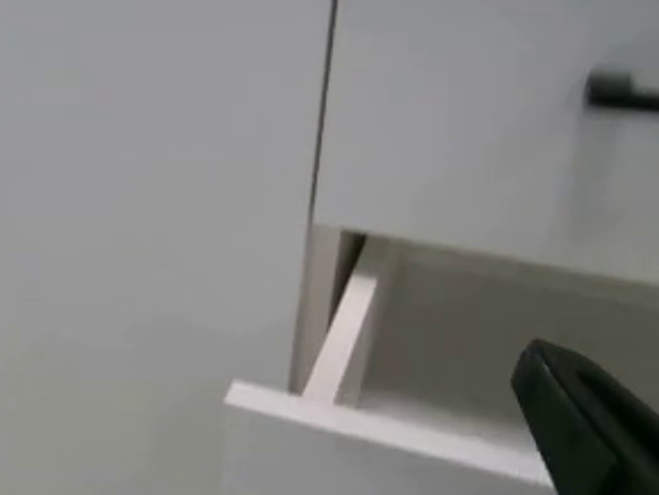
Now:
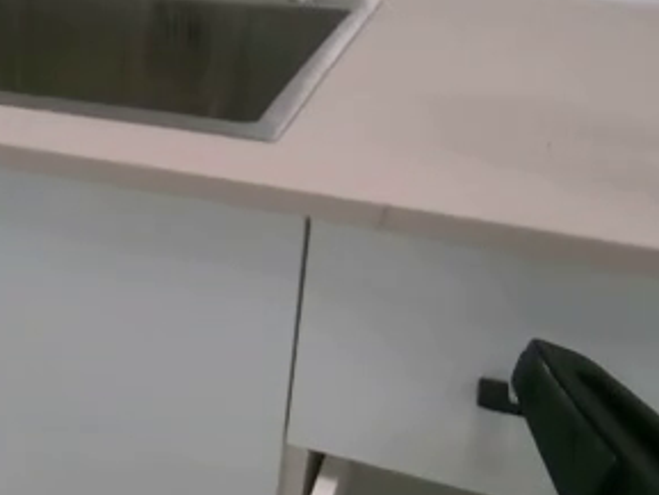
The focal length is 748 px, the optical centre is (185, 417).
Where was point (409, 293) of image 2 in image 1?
out of view
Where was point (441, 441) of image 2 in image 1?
[522, 191]
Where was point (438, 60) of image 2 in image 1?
out of view
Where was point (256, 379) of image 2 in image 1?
[272, 123]
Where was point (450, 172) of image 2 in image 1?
out of view
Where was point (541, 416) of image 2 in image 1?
on the gripper
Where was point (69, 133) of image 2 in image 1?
out of view
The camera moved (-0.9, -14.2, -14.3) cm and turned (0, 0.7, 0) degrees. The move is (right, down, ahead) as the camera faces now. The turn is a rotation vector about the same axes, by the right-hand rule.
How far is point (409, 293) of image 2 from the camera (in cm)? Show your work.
Same point in image 1: out of view, so can't triangulate
Depth ≈ 48.5 cm
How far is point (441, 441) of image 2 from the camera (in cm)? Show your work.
Same point in image 1: (522, 191)
Lens distortion: small
Without the rotation = (522, 191) rotated by (0, -0.7, 0) degrees = (511, 192)
Disparity in y = 192 - 441 = -249 px
Pixels from centre = 192 - 417 = -225 px
Depth = (focal length × move down - pixels from centre × move ahead) / disparity = (748 × (-14.2) - (-225) × (-14.3)) / (-249) = (-10621.6 - 3217.5) / (-249) = -13839.1 / (-249) = 55.6 cm
